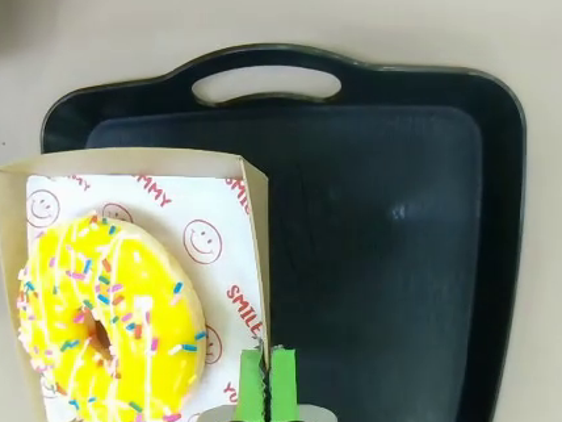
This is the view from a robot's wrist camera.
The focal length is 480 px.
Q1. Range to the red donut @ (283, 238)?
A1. red donut not found

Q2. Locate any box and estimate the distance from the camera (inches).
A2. (15, 226), 7.7 in

